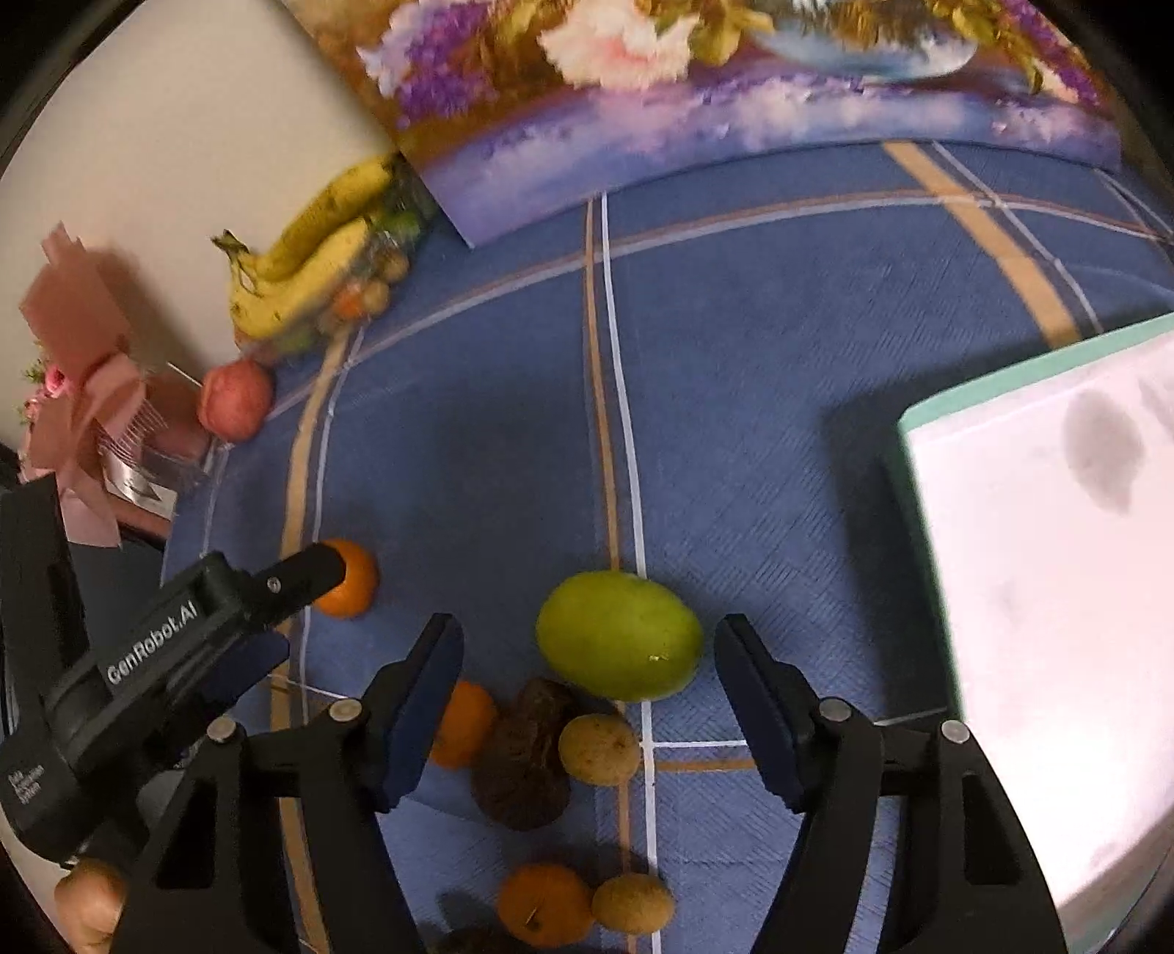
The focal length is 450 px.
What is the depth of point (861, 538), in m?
0.128
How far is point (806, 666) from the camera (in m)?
0.124
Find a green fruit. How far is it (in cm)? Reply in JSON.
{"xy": [613, 630], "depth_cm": 12.1}
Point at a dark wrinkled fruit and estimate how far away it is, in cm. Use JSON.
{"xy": [519, 780], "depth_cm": 12.5}
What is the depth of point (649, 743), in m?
0.136
